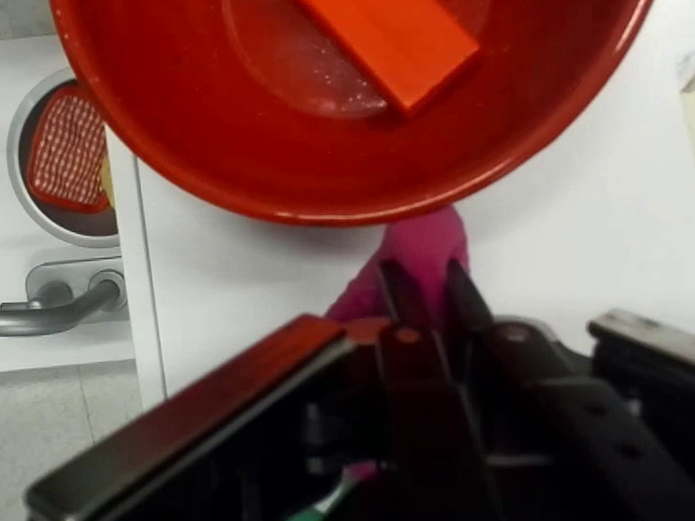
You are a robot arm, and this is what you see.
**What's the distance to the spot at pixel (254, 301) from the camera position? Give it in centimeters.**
The depth is 24.5 cm.

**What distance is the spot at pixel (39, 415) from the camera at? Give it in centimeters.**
Close to 110.4 cm.

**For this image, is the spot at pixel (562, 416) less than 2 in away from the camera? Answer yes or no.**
No

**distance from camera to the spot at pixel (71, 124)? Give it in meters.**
It's about 0.603 m away.

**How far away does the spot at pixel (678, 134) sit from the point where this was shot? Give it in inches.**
Somewhere near 9.4 in.

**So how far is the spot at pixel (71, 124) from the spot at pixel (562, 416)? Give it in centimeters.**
roughly 59.4 cm

